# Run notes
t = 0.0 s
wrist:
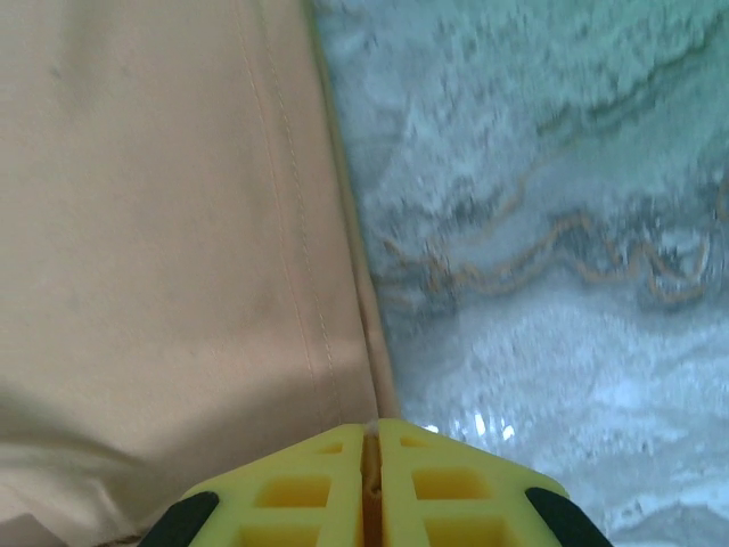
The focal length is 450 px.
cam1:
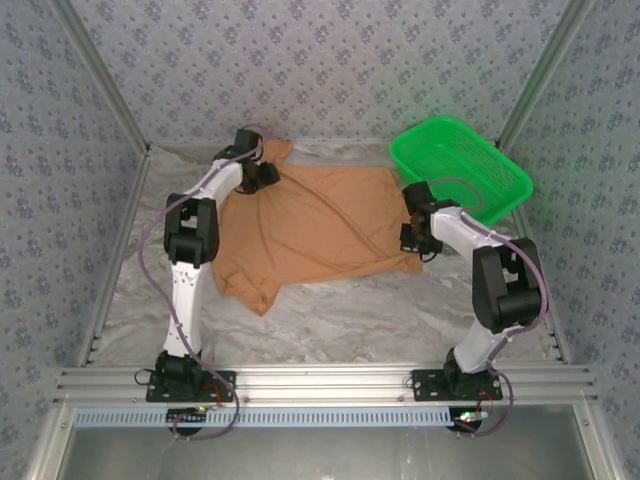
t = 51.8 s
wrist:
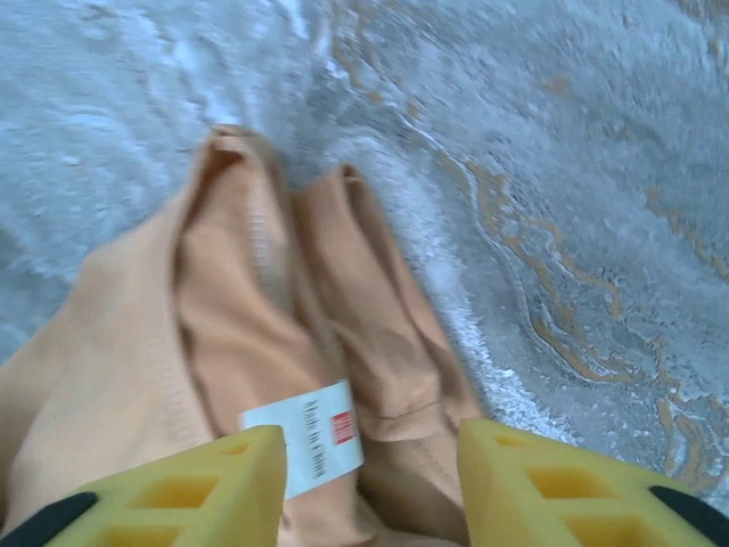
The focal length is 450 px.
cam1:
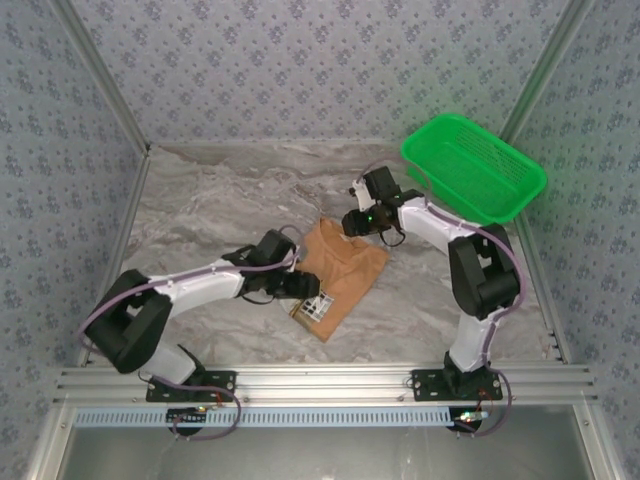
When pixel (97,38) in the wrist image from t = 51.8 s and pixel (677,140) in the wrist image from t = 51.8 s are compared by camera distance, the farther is pixel (97,38) in the wrist image from t = 51.8 s.
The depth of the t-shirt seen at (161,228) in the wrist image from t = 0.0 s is 4.6 inches.
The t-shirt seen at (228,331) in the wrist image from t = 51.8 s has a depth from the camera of 5.5 inches.
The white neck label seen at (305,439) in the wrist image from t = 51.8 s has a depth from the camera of 4.8 inches.
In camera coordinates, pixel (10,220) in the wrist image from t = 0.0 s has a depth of 4.5 inches.
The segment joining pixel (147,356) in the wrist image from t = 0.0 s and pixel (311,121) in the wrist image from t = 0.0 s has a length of 3.0 inches.
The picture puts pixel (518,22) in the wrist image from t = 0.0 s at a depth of 4.4 inches.
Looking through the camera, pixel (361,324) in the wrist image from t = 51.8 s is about 6.0 inches away.
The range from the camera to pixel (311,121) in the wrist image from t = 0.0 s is 4.5 inches.
